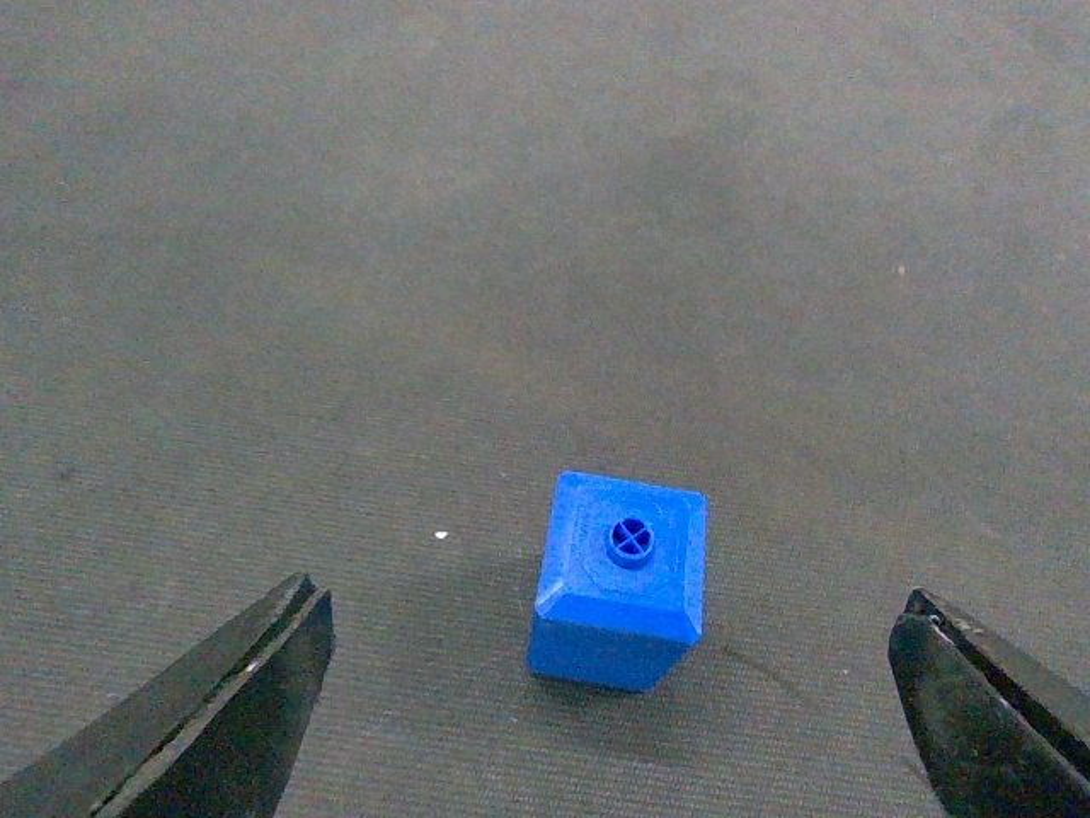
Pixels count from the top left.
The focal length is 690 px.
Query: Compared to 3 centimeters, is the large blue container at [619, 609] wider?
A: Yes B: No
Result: A
